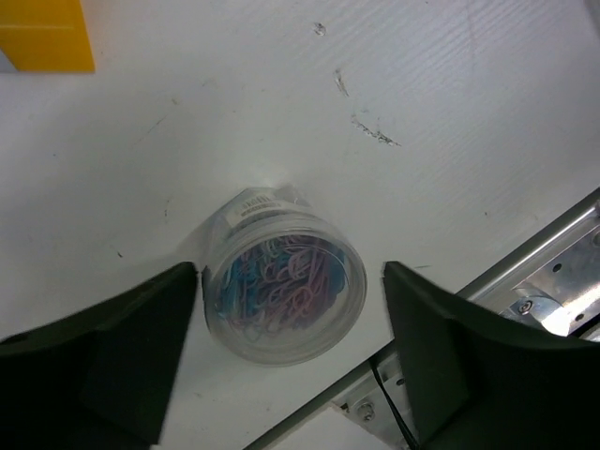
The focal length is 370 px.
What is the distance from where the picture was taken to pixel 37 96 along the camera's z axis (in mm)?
130

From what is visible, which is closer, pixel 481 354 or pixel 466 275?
pixel 481 354

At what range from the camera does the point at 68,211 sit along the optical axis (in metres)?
0.15

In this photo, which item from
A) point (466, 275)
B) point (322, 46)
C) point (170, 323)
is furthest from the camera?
point (466, 275)

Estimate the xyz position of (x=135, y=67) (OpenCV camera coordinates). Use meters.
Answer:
(-0.061, -0.057, 0.133)

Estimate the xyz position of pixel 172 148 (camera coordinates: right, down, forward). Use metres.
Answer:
(-0.053, -0.031, 0.148)

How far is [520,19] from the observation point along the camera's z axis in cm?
15.7

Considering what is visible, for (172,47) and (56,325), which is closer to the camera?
(56,325)

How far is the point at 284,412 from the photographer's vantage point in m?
0.24

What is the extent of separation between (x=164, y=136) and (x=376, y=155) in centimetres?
9.2

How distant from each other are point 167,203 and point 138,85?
0.158ft

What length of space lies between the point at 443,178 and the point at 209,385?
175 mm

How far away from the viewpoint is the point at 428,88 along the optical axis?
16.2 centimetres

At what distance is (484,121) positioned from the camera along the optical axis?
0.576ft

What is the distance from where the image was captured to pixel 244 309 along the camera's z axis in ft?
0.43

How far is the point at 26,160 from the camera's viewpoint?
13.8 cm

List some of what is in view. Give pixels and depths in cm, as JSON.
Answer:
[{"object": "rail", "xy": [525, 262], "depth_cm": 22.4}]

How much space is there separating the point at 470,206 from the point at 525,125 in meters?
0.05
